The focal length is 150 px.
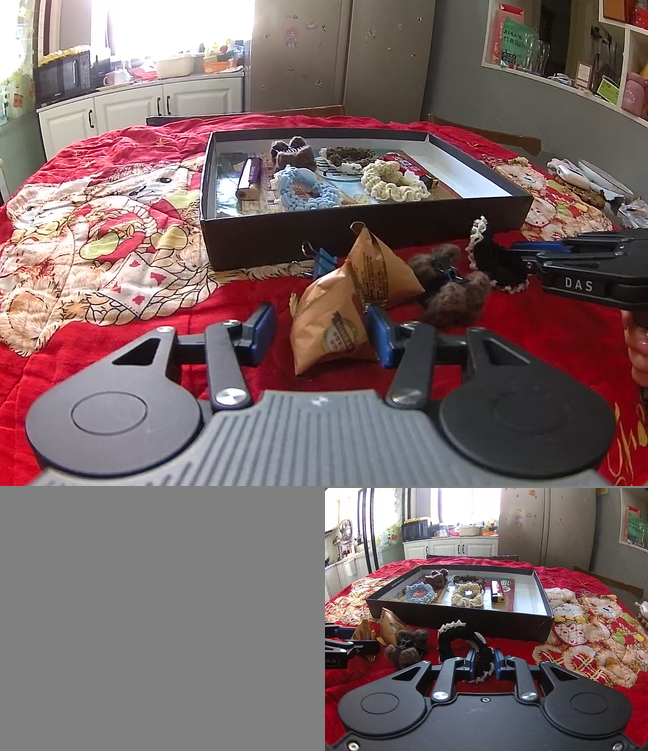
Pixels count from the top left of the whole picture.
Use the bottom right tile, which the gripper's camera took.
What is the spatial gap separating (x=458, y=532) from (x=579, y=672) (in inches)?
80.79

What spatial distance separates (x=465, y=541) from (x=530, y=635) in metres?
1.716

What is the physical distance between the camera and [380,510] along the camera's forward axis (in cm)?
126.8

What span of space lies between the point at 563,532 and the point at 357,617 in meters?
1.466

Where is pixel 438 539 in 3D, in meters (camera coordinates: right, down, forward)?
(-0.587, -0.949, 1.646)

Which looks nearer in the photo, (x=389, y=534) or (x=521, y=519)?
(x=521, y=519)

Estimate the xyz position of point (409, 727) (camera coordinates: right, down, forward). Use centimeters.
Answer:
(-2.5, 3.7, 3.4)

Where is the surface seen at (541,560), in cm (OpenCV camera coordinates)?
(51.1, -49.8, 124.5)

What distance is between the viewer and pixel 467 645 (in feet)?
0.548

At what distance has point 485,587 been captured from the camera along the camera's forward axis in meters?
0.328

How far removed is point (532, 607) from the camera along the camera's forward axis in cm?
26.6

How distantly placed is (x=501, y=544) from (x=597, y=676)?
52.05 inches

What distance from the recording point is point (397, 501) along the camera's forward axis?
1.456m

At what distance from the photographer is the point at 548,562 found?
1235mm

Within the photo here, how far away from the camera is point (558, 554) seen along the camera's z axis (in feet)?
3.849

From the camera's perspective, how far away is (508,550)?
1264 mm

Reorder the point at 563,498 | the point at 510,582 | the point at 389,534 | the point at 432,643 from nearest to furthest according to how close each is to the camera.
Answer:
the point at 432,643
the point at 510,582
the point at 563,498
the point at 389,534

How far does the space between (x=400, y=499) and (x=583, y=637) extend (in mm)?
2641

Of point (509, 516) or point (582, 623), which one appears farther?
point (509, 516)

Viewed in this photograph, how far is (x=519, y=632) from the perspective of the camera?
19.2 centimetres

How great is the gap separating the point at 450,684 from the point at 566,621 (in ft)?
0.762

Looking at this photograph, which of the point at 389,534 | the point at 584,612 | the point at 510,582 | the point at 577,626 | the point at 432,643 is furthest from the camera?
the point at 389,534

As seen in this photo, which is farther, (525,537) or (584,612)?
(525,537)
